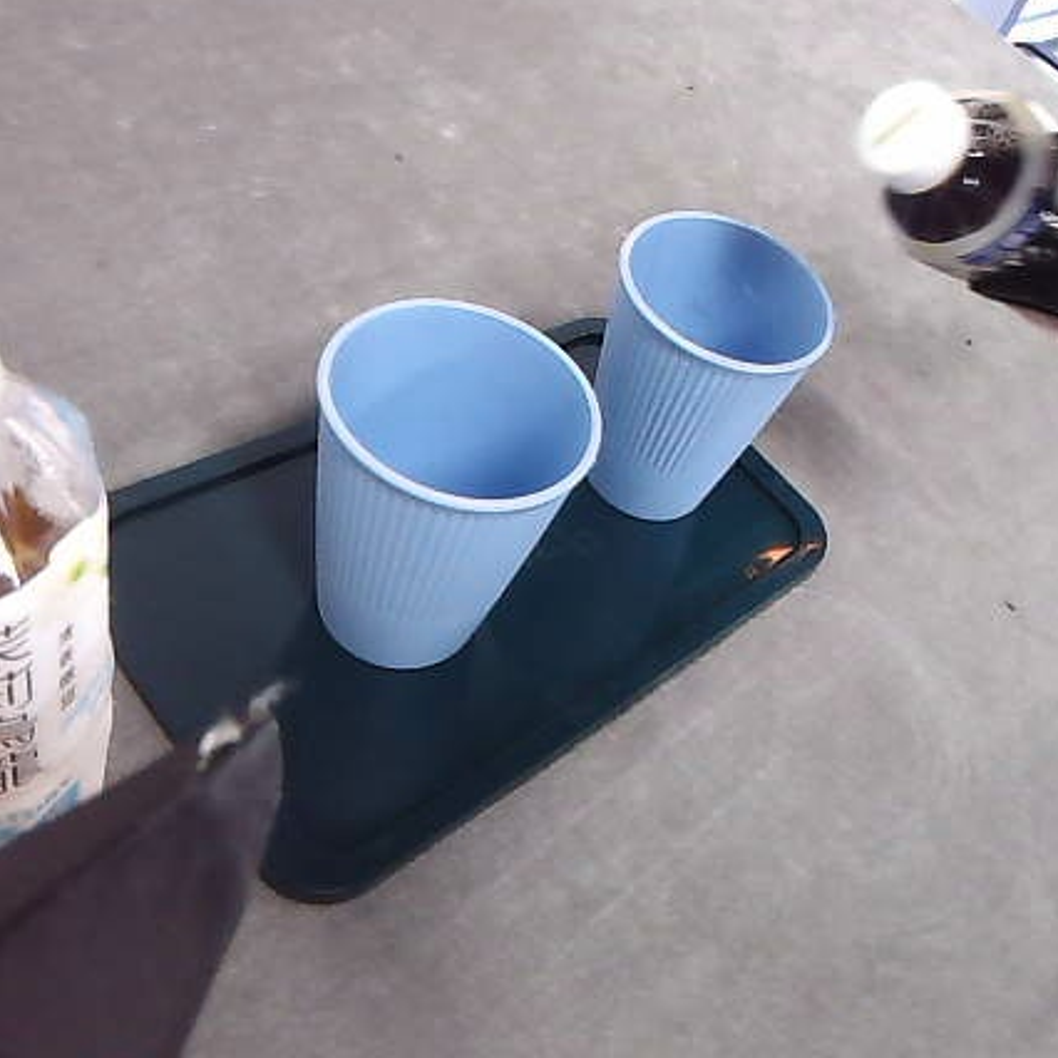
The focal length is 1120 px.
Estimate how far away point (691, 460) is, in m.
0.439
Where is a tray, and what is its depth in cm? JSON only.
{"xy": [393, 758], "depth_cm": 36.7}
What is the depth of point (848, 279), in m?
0.650
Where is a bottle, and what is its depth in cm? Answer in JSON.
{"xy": [967, 162], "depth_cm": 35.1}
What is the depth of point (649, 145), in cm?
66.5
